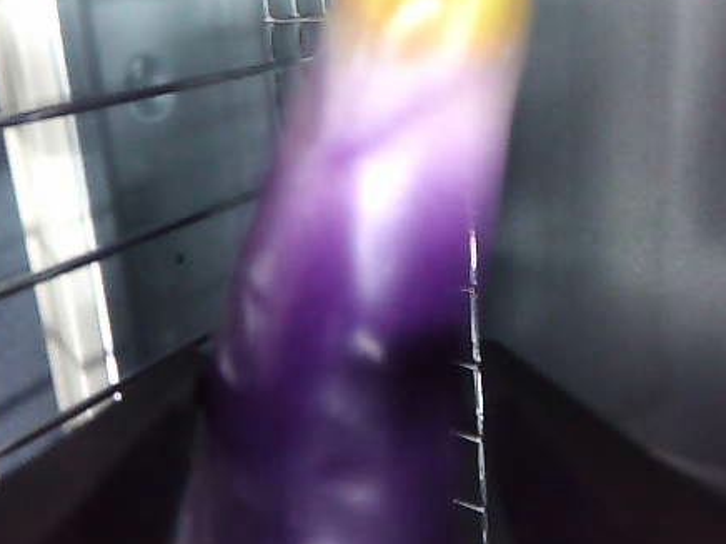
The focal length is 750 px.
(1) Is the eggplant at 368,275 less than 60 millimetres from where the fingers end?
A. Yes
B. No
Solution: A. Yes
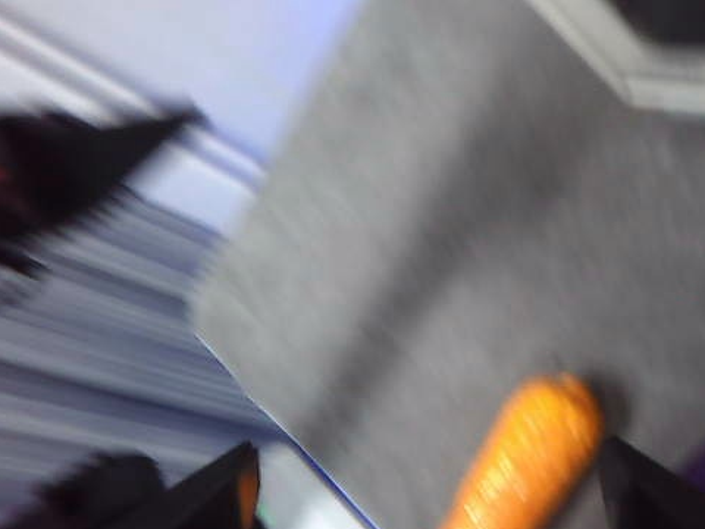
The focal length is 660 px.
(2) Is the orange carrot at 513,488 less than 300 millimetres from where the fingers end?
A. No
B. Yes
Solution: B. Yes
